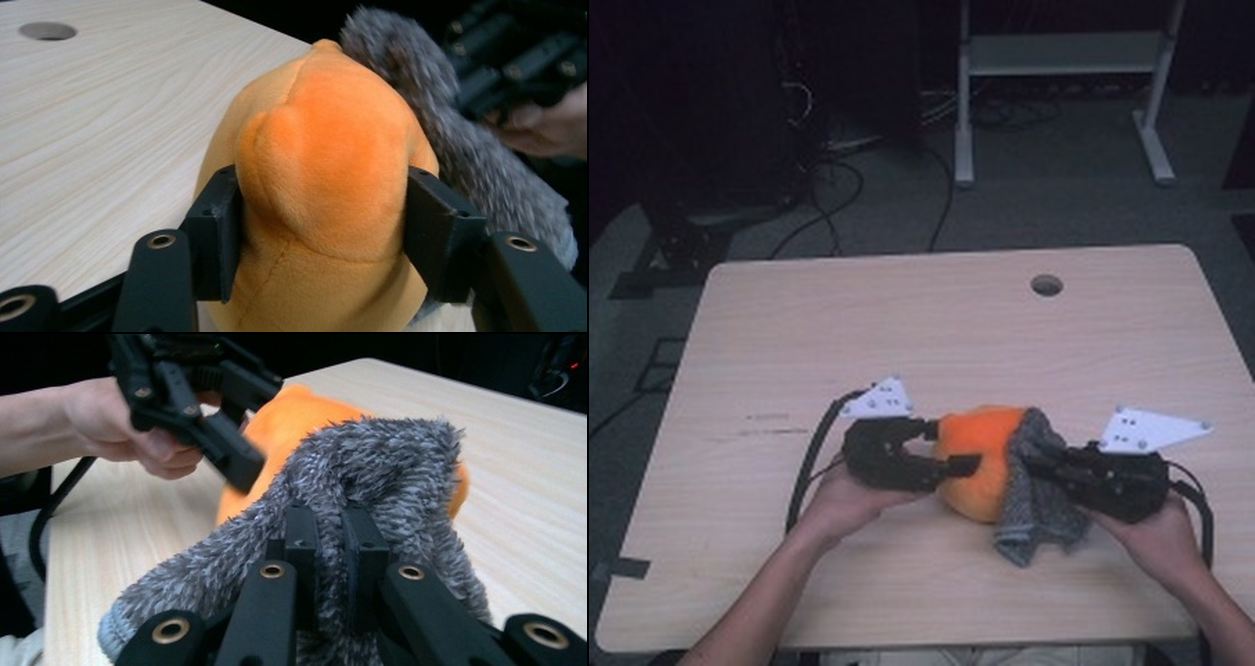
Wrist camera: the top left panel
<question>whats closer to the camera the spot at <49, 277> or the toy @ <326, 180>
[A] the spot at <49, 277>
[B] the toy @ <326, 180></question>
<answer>B</answer>
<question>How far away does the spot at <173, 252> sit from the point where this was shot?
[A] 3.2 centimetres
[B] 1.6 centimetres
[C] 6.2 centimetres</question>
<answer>C</answer>
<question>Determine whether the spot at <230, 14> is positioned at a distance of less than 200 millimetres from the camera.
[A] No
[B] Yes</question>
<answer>A</answer>
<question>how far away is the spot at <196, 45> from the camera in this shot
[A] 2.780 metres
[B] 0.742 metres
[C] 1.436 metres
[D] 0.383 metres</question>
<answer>D</answer>
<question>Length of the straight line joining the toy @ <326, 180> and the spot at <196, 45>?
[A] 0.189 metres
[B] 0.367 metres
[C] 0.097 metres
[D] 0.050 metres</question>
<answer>B</answer>
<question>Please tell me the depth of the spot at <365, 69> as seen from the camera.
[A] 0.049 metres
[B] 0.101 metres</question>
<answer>B</answer>
